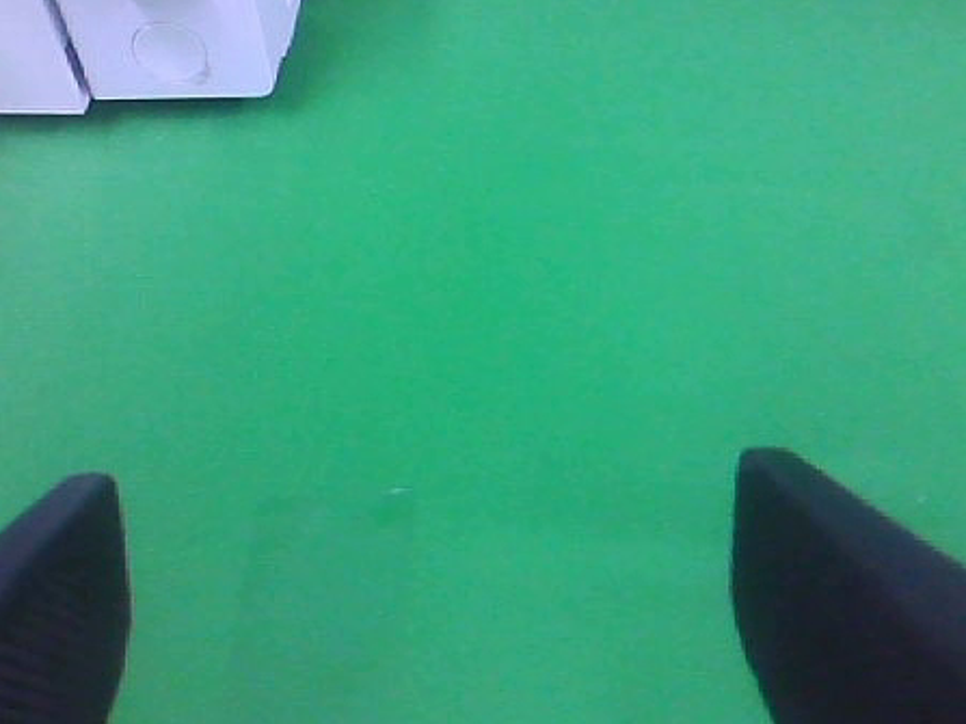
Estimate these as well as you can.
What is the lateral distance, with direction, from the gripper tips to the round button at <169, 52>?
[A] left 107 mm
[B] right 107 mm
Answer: [A] left 107 mm
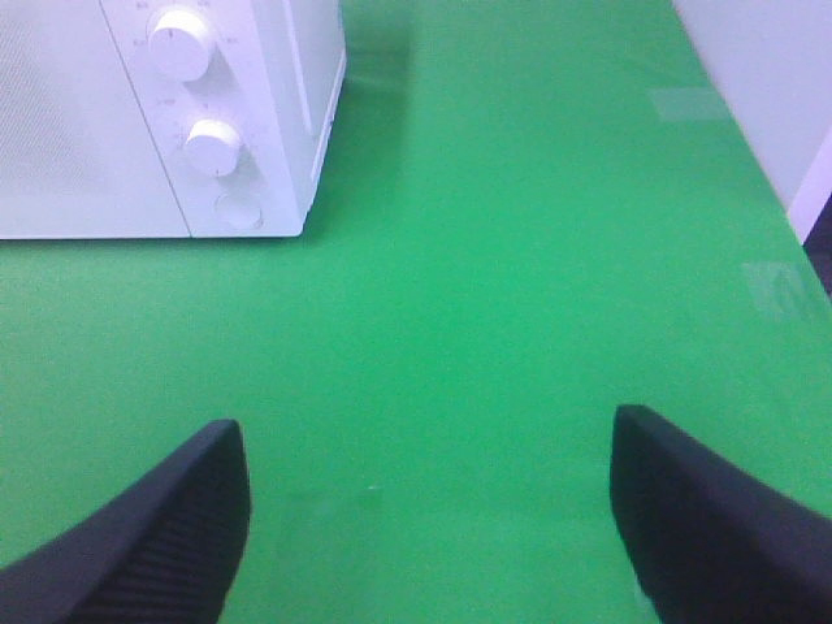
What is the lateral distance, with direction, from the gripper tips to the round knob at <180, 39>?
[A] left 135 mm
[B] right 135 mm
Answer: [A] left 135 mm
